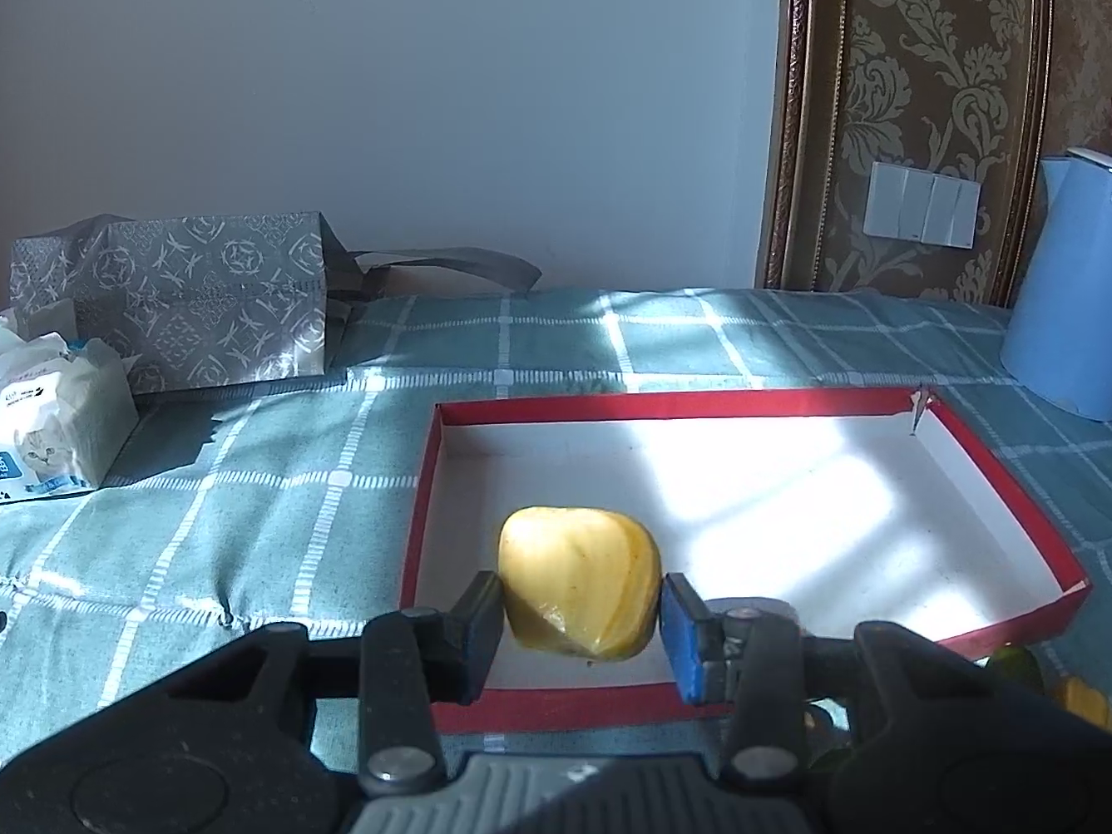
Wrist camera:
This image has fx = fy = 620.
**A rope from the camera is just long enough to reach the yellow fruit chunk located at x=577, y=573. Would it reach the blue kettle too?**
no

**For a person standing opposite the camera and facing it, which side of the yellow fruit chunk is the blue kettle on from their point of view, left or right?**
left

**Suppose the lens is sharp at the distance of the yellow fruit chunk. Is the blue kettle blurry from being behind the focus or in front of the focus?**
behind the focus

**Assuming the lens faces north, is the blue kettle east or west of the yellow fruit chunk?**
east

